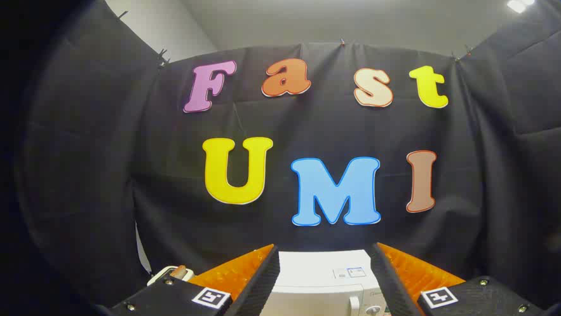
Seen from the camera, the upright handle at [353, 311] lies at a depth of 34.1 cm.
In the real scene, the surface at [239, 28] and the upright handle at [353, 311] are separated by 255.3 cm, point to point.
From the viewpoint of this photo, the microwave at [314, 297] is 37.3 cm away.
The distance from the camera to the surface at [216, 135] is 86.7 cm.
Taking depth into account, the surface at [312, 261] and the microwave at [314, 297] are 21.0 cm apart.
